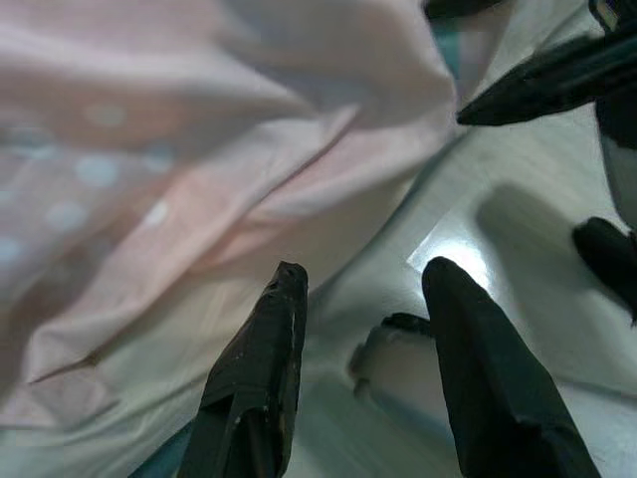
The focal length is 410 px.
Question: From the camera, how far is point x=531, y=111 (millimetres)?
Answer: About 184 millimetres.

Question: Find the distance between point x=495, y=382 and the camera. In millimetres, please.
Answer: Somewhere near 66 millimetres.

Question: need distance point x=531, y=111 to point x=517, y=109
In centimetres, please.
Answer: Roughly 0.6 centimetres.

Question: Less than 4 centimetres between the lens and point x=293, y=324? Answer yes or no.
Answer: No.

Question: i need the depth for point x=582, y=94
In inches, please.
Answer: Maybe 6.7 inches.

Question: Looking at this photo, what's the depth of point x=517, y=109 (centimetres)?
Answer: I'd say 18.6 centimetres.

